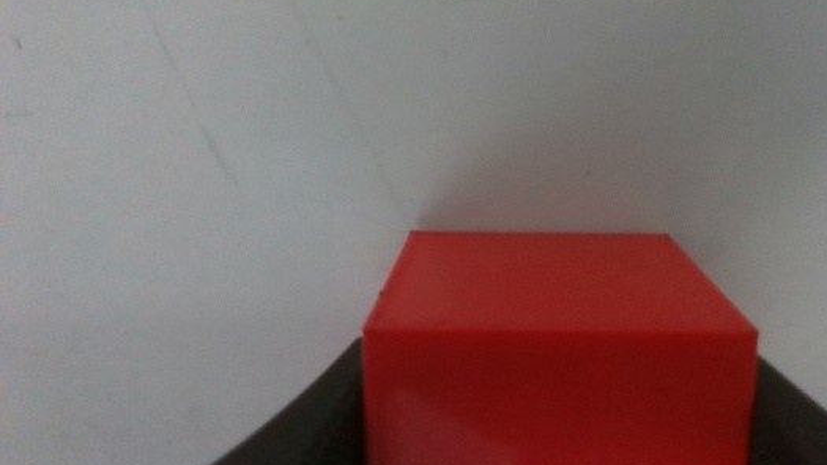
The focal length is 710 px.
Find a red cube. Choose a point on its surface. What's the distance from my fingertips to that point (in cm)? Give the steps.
Where the fingertips would meet: pixel (537, 408), depth ≈ 11.9 cm
Red cube: pixel (561, 345), depth ≈ 8.6 cm
Ahead = object depth - fingertip depth = 8.6 - 11.9 = -3.3 cm
Right of the fingertips ≈ 0.1 cm
Down from the fingertips ≈ -1.6 cm
Distance = √(ahead² + right² + down²) = √((-3.3)² + 0.1² + (-1.6)²) = 3.7 cm
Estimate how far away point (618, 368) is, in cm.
8.7
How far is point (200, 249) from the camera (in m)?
0.132
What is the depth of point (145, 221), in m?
0.131
